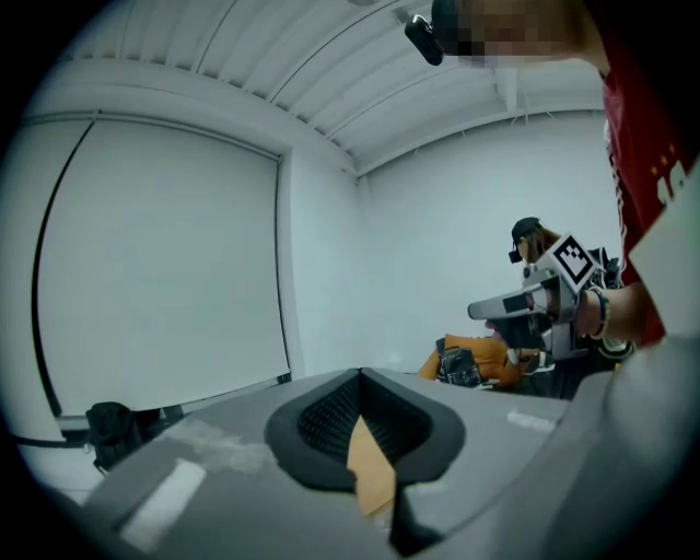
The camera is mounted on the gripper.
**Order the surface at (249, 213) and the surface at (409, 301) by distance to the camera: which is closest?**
surface at (249, 213)

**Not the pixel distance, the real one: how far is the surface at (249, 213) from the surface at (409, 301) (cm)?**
161

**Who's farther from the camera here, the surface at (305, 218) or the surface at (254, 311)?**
surface at (305, 218)

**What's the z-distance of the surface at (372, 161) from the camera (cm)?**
160

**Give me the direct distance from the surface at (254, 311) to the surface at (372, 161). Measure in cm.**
188

